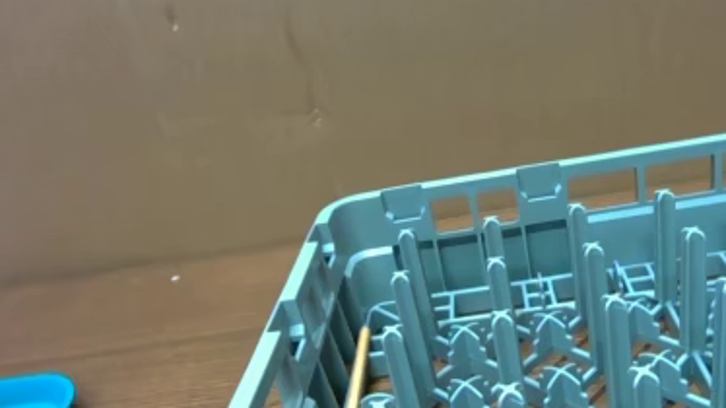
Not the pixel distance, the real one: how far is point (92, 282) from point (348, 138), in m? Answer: 0.316m
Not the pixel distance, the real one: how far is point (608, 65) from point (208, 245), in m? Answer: 0.441m
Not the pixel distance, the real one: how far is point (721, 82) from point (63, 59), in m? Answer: 0.608m
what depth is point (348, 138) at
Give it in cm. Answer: 62.0cm
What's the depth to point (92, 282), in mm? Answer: 700mm
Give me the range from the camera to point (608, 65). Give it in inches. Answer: 22.0in
